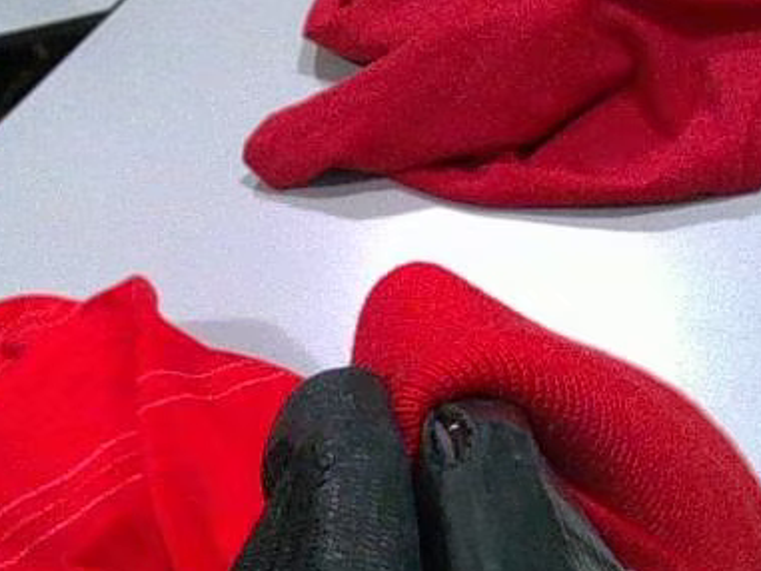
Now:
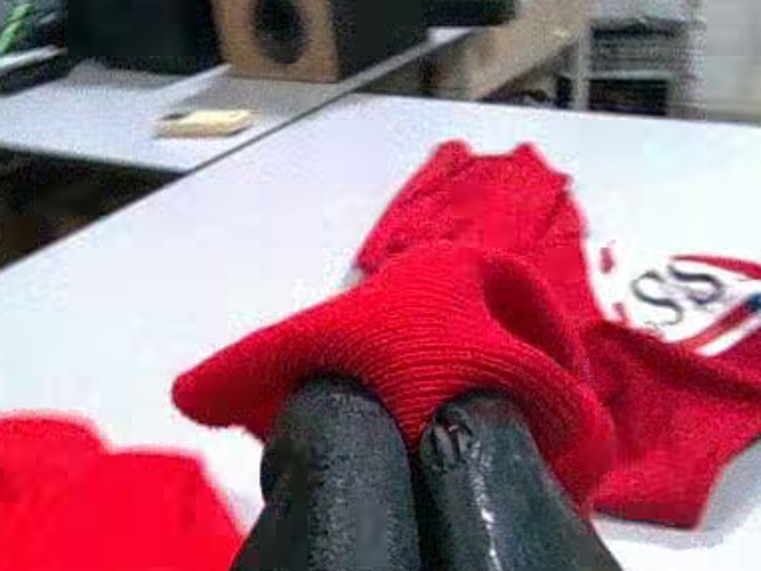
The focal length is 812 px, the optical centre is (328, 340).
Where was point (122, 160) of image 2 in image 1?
[39, 24]
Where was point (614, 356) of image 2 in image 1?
[621, 19]
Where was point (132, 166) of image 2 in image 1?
[51, 26]
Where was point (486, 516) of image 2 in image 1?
on the gripper
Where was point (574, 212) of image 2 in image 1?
out of view
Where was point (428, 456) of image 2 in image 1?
on the gripper
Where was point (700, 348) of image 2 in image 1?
out of view
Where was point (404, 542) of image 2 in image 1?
on the gripper
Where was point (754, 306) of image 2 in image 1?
out of view
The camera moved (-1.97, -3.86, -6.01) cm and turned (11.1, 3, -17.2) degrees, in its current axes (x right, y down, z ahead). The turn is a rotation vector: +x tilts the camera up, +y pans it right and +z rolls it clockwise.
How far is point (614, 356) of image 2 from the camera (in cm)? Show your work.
Same point in image 1: (621, 19)
Lens distortion: small
Corrected for the turn = (621, 19) rotated by (-11.1, -3, 17.2) degrees = (616, 278)
Parallax in y = 278 − 356 = -78 px
Pixels from centre = 278 − 340 = -62 px
Depth = (focal length × move down − pixels from centre × move ahead) ÷ parallax = (812 × (-3.86) − (-62) × (-6.01)) ÷ (-78) = (-3134.32 − 372.62) ÷ (-78) = -3506.94 ÷ (-78) = 45.0 cm
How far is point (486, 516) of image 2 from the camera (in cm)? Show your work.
Same point in image 1: it moves with the camera, so can't triangulate
Depth by eye ≈ 6.7 cm
